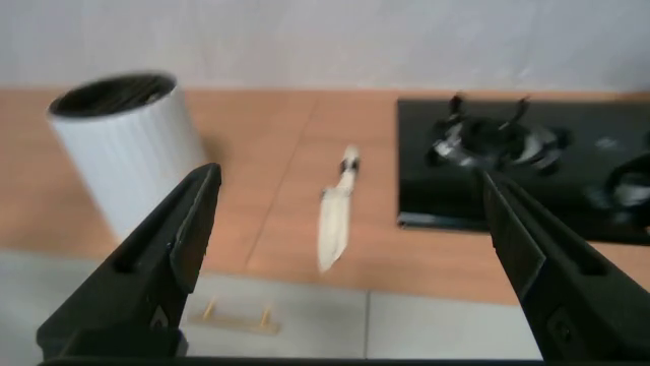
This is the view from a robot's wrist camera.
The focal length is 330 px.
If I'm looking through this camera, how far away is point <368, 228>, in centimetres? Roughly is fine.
~47 cm.

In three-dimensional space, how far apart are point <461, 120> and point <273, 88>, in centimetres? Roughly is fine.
~44 cm.

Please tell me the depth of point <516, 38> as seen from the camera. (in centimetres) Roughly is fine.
~76 cm.

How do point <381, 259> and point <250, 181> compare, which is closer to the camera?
Point <381, 259>.

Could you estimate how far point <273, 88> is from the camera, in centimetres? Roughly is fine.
~81 cm.

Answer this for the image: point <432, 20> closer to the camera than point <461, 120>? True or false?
False.

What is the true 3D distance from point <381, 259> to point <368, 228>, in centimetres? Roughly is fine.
~6 cm.

